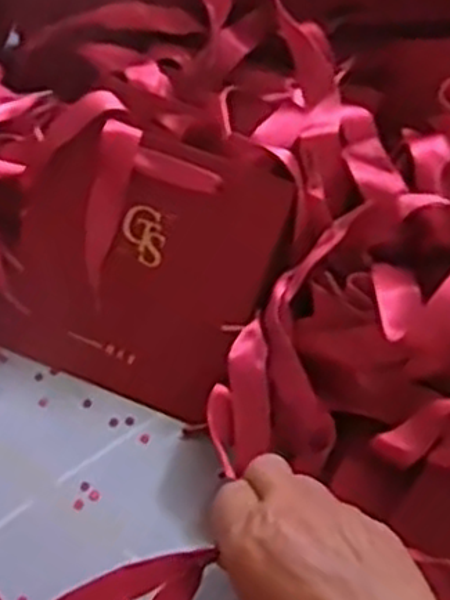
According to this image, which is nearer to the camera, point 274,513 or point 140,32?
point 274,513

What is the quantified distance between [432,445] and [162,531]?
14.1cm

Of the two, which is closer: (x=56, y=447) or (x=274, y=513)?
(x=274, y=513)

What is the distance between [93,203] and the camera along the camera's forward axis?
50.0cm

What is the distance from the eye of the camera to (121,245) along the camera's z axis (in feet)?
1.65

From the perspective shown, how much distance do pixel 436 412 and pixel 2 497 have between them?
218 millimetres

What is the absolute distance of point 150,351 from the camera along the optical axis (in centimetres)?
50.5

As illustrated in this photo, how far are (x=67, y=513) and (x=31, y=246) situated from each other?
0.496 feet

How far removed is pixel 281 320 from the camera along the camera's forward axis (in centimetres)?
47.4

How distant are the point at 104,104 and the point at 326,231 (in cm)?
13.6

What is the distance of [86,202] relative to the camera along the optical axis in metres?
0.50

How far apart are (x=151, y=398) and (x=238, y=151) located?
0.14 metres

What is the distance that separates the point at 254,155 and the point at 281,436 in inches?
5.80

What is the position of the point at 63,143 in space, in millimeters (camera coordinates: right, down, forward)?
(-87, -84, 495)

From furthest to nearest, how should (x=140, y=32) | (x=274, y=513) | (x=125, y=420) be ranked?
1. (x=140, y=32)
2. (x=125, y=420)
3. (x=274, y=513)

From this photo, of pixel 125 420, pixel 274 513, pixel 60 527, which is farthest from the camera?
pixel 125 420

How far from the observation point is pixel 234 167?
491 mm

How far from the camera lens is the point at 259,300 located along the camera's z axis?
48.8 centimetres

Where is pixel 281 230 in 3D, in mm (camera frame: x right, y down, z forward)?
(29, -36, 483)

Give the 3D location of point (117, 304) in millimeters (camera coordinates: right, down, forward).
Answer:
(-60, 3, 507)

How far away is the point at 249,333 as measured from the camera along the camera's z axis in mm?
481

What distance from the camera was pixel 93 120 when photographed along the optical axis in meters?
0.49
